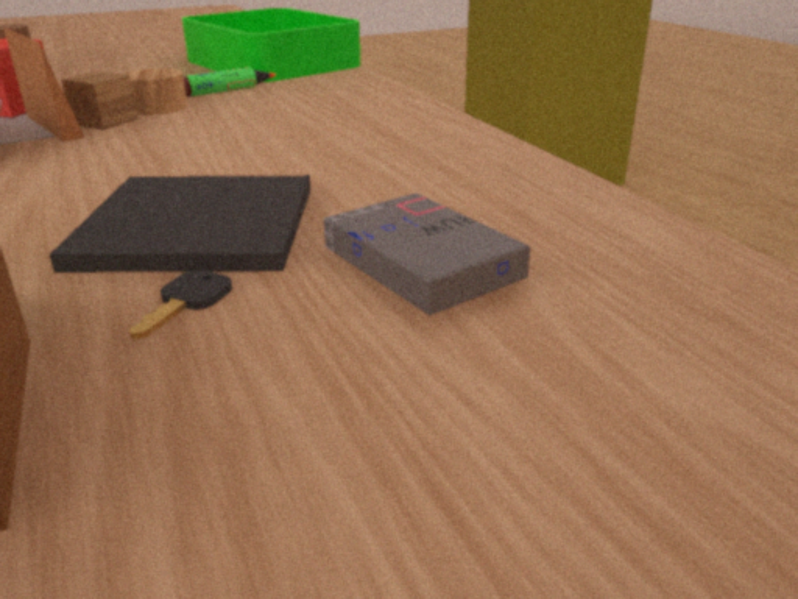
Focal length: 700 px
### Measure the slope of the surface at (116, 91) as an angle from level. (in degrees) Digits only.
90

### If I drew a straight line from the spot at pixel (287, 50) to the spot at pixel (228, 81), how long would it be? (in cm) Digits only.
7

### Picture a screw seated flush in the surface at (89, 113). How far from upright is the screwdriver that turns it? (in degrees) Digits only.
90

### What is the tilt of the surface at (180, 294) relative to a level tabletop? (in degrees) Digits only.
2

